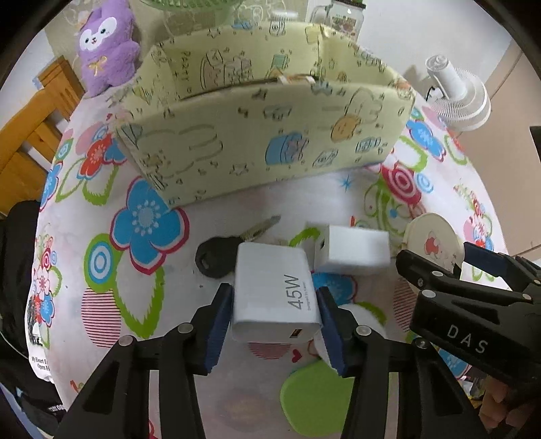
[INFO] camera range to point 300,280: 11.2 centimetres
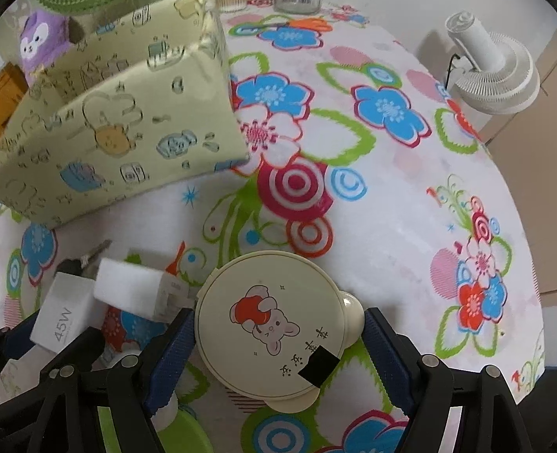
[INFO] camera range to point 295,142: 17.8 centimetres
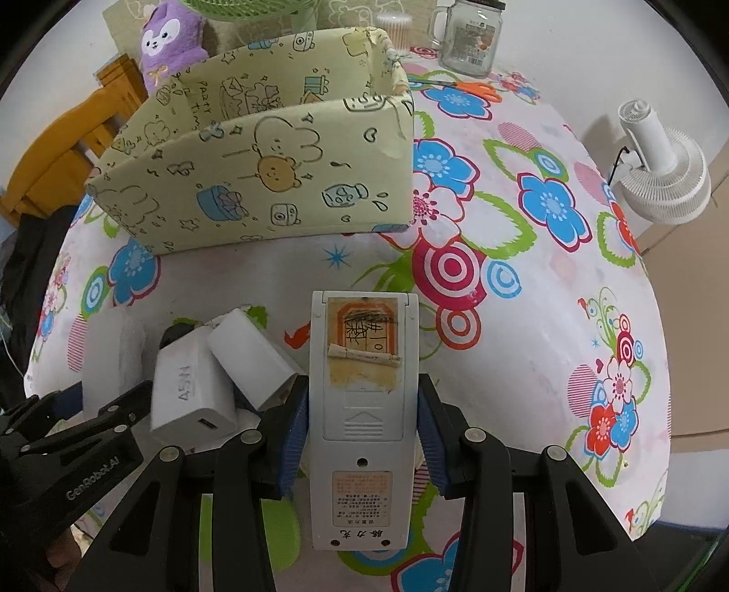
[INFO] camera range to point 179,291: 17.5 centimetres
